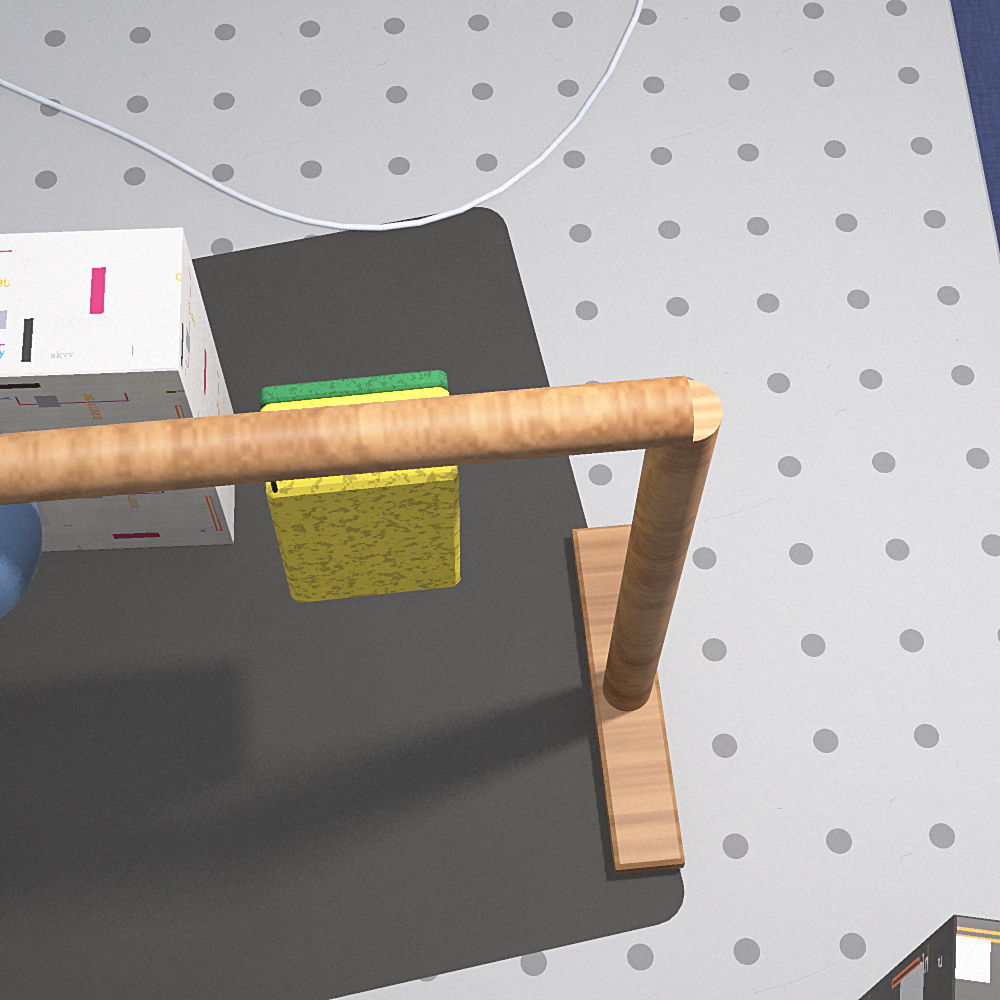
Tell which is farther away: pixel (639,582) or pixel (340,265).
pixel (340,265)
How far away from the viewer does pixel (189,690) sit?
81.5 centimetres
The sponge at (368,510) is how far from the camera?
60.2 centimetres
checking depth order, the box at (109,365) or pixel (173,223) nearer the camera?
the box at (109,365)
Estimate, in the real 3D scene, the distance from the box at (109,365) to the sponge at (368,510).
14.9 centimetres
